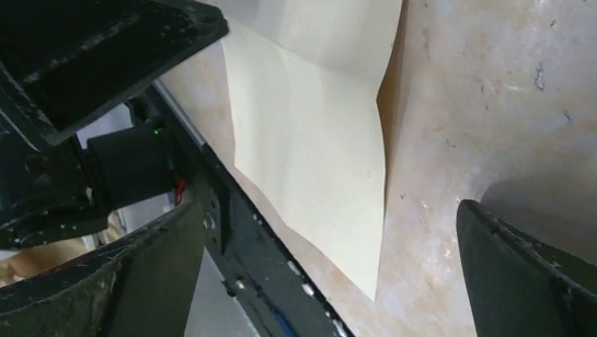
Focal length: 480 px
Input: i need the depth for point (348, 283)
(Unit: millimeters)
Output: 239 mm
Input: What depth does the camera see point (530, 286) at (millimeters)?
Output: 90 mm
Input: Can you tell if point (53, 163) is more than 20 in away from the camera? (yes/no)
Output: No
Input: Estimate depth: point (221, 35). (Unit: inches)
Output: 7.9 in
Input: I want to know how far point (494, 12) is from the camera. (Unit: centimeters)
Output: 11.8 cm
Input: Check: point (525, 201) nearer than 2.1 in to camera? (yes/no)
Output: No
